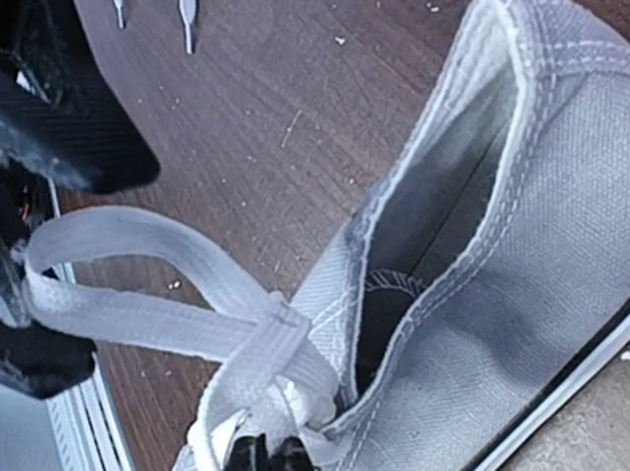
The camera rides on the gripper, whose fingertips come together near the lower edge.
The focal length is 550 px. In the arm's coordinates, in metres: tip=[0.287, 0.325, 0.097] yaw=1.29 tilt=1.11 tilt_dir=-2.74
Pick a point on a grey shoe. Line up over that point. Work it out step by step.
Grey shoe: pixel (529, 231)
Going straight down, the gripper lands at: (430, 426)
Gap right in the picture: about 0.038 m
Gap up in the picture: about 0.041 m
Picture right, in the arm's axes = (cos(yaw), sin(yaw)) = (cos(1.29), sin(1.29)) = (0.277, 0.961)
Picture up, in the arm's axes = (-sin(yaw), cos(yaw)) = (-0.961, 0.277)
Move = gap right * picture right + gap up * picture up = 0.038 * (0.277, 0.961) + 0.041 * (-0.961, 0.277) = (-0.029, 0.048) m
New position = tip + move = (0.287, 0.325) + (-0.029, 0.048) = (0.258, 0.373) m
Distance to move = sqrt((-0.029)^2 + 0.048^2) = 0.056 m
Lined up already (within 0.02 m)? 0.056 >= 0.02, so no
